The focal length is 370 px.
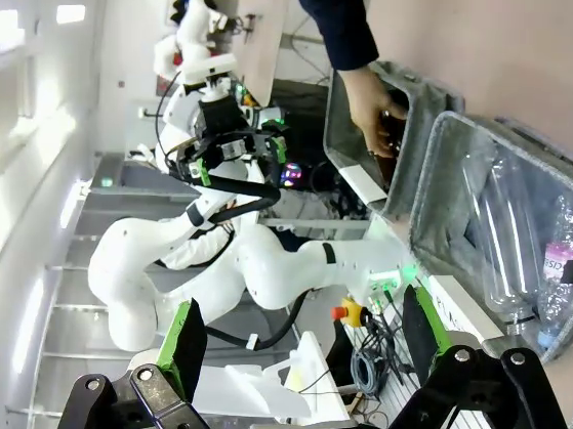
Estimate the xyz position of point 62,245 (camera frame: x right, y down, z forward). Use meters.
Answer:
(-2.425, 0.330, 3.513)

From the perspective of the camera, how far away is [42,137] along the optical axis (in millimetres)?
2911

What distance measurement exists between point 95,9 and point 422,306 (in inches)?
213.05

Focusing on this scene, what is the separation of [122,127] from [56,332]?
351.7 centimetres

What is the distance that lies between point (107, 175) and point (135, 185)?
1.748 feet

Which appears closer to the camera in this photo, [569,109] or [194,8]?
[569,109]

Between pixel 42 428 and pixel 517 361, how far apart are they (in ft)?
10.116

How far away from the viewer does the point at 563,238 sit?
0.318m

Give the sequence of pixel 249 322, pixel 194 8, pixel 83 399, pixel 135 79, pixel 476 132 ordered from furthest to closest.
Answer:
pixel 135 79
pixel 249 322
pixel 194 8
pixel 476 132
pixel 83 399

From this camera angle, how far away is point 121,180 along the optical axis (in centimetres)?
508.9

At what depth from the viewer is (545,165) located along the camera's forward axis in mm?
288

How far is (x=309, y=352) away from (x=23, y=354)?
2467 millimetres

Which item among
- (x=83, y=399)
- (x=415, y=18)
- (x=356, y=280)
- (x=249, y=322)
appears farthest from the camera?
(x=249, y=322)

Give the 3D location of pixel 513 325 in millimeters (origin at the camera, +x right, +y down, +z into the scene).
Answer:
(282, 138, 390)

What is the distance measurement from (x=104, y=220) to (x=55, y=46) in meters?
2.134

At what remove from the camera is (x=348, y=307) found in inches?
40.90

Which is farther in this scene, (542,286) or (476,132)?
(476,132)

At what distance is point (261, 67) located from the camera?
174.8cm

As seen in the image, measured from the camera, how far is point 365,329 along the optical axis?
1.020 meters

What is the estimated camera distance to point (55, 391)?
88.31 inches

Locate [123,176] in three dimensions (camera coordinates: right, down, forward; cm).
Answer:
(-243.6, -56.8, 519.1)

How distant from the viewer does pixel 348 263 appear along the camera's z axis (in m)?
0.871

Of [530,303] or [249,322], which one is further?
[249,322]
